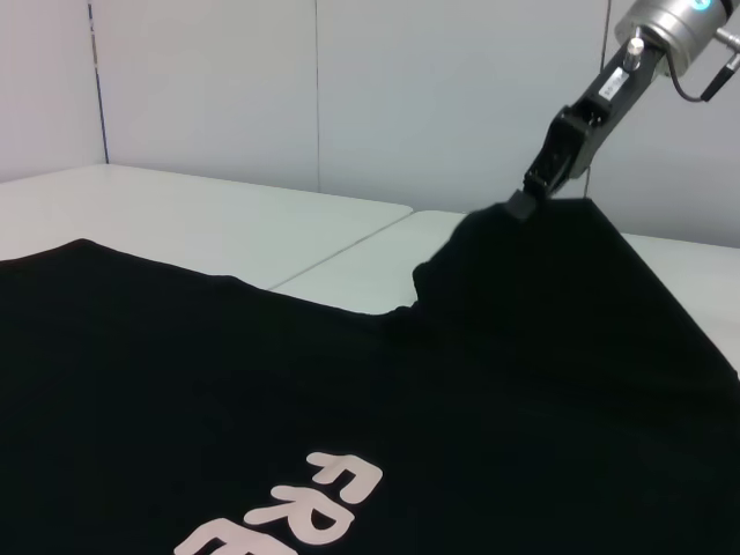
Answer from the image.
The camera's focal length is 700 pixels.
What's nearer the camera in this picture, the surface at [422, 441] or the pale wall located at [347, 91]?
A: the pale wall located at [347, 91]
B: the surface at [422, 441]

B

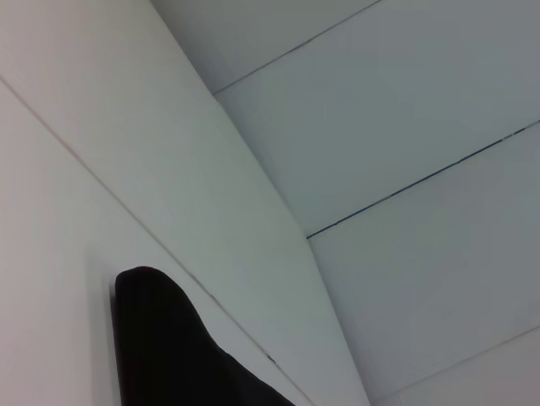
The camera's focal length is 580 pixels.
What's nearer the camera in this picture, the surface at [359, 322] or the surface at [192, 263]?
A: the surface at [192, 263]
B: the surface at [359, 322]

A

